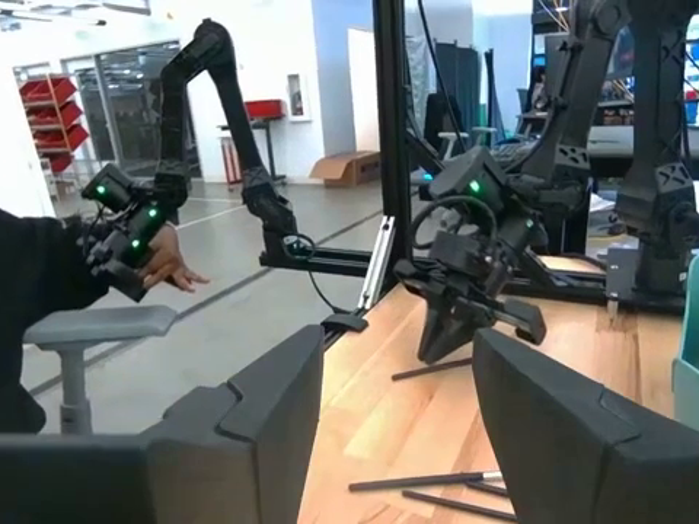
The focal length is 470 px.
<question>Checking: how far is pixel column 517, row 387 from pixel column 351, row 136?
A. 6042 mm
B. 4277 mm
C. 8536 mm</question>
<answer>A.</answer>
<question>What's the depth to pixel column 351, row 136?
A. 5911 mm
B. 9477 mm</question>
<answer>A.</answer>
<question>Give the 3D distance separating pixel column 262, row 395 and pixel column 331, row 156.
A. 3880 mm
B. 5835 mm</question>
<answer>B.</answer>
<question>Pixel column 674, row 342 is how far from the camera?
A. 519 mm
B. 240 mm</question>
<answer>A.</answer>
<question>Estimate the distance from the camera to pixel column 517, row 387.
A. 38 mm
B. 178 mm
C. 82 mm</question>
<answer>C.</answer>
<question>How far does pixel column 40, row 112 lie from the point of view of this shot?
A. 13768 mm
B. 4587 mm
C. 7947 mm
D. 2648 mm</question>
<answer>B.</answer>
<question>In this picture, how far from the camera is pixel column 574, row 497?
A. 105 mm
B. 169 mm
C. 65 mm</question>
<answer>C.</answer>
<question>Range to pixel column 331, row 156?
A. 5754 mm
B. 2814 mm</question>
<answer>A.</answer>
